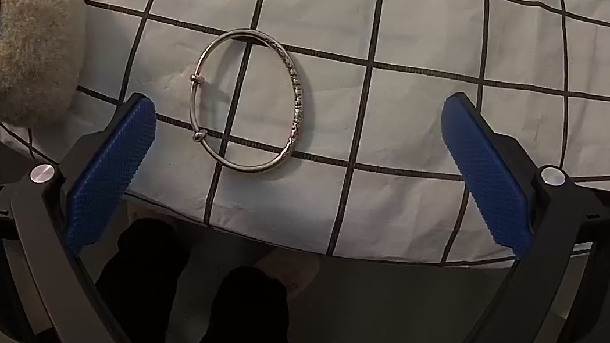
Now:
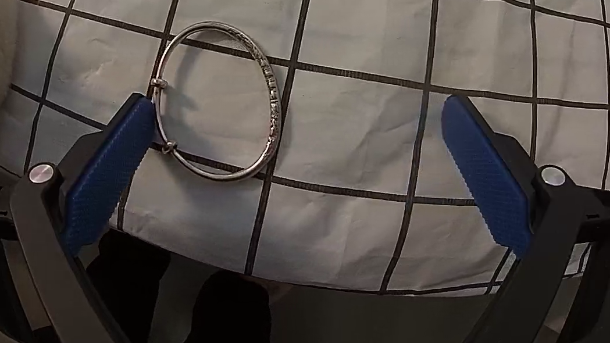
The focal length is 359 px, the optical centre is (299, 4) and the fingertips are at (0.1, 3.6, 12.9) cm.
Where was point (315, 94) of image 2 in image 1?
[388, 88]
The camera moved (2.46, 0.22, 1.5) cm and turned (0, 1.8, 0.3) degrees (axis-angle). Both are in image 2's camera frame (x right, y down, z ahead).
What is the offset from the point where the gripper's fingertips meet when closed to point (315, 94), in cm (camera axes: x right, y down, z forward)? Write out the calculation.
In image 1: (388, 88)
Lens distortion: small
Corrected for the turn = (388, 88) rotated by (0, -1.8, -0.3) degrees = (377, 87)
Parallax in x = 377 − 315 = 62 px
Pixels from centre = 377 − 299 = 78 px
Depth = (focal length × move right − pixels from centre × move ahead) ÷ parallax = (359 × 2.46 − 78 × 1.5) ÷ 62 = (883.14 − 117) ÷ 62 = 766.14 ÷ 62 = 12.4 cm
Right of the camera = (x − centre x) × depth ÷ focal length = (315 − 299) × 12.4 ÷ 359 = 0.6 cm
Down from the camera = (y − centre y) × depth ÷ focal length = (94 − 4) × 12.4 ÷ 359 = 3.1 cm
Offset = (right, down, depth) − fingertips = (0.6, 3.1, 12.4) − (0.1, 3.6, 12.9) = (0.5, -0.5, -0.5) cm
Between the fingers? yes
